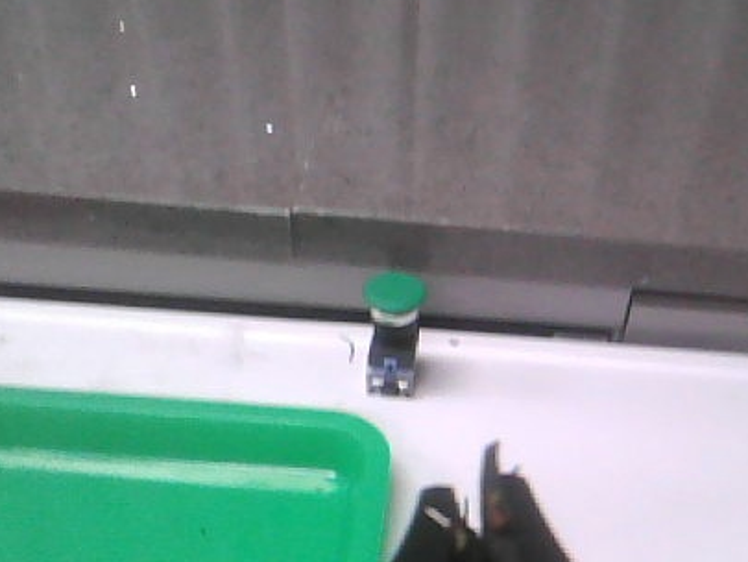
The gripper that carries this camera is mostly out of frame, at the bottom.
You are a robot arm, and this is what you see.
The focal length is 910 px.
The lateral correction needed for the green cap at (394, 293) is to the left.
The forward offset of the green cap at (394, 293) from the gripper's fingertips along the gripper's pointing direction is 16.2 in.
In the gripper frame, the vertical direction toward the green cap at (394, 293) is down.
